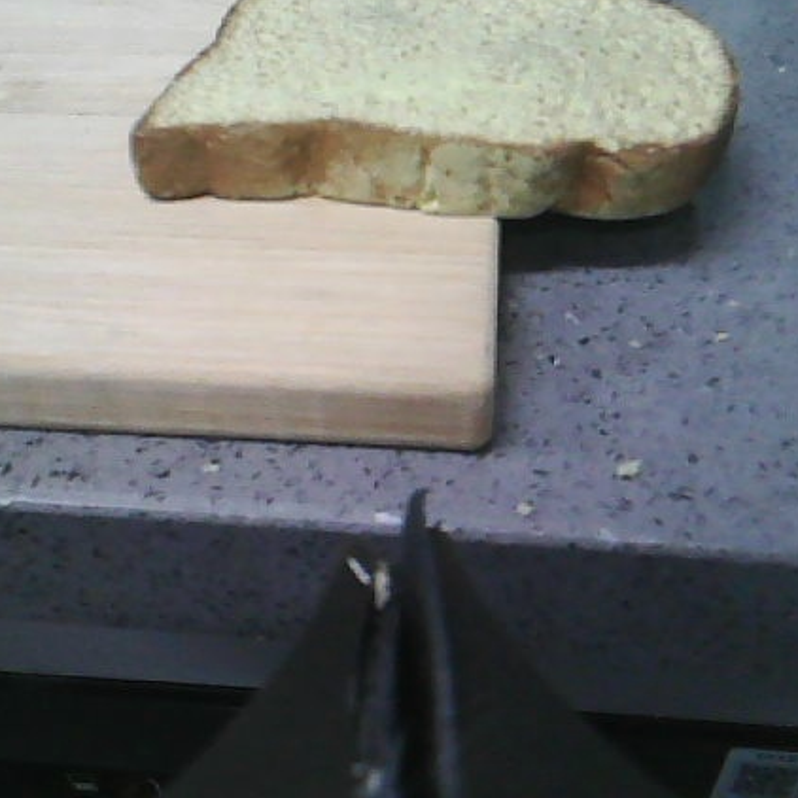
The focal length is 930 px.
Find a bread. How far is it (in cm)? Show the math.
Position in the image: (437, 93)
Opposite edges: (174, 79), (734, 110)
Span in pixels = √((734 − 174)² + (110 − 79)²) = 561 px
Actual span ≈ 14.0 cm
Depth = focal length × actual span ÷ span in pixels = 930 × 14.0 ÷ 561 = 23.2 cm
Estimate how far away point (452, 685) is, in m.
0.080
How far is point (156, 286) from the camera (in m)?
0.202
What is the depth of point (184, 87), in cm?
23.7
